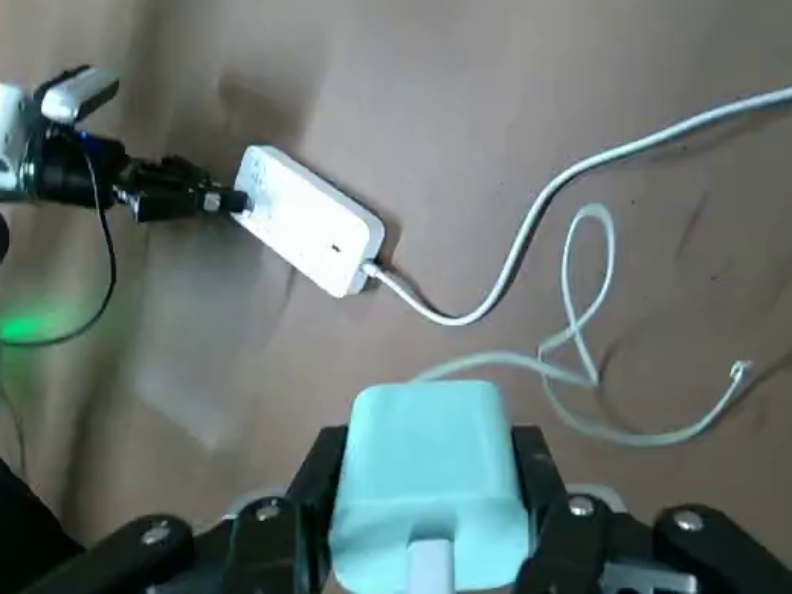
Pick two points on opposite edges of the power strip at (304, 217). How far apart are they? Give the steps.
Real size ≈ 9.4 cm
Edge pixels: (279, 255), (329, 183)
Size in pixels = √((329 - 279)² + (255 - 183)²) = 88 px
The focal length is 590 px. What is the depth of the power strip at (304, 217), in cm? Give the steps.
Distance = focal length × real size / size in pixels = 590 × 9.4 / 88 = 63.0 cm
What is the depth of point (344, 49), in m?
0.587
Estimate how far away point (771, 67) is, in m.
0.420
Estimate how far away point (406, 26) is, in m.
0.552
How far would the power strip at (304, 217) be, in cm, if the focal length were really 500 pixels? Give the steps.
Distance = focal length × real size / size in pixels = 500 × 9.4 / 88 = 53.4 cm
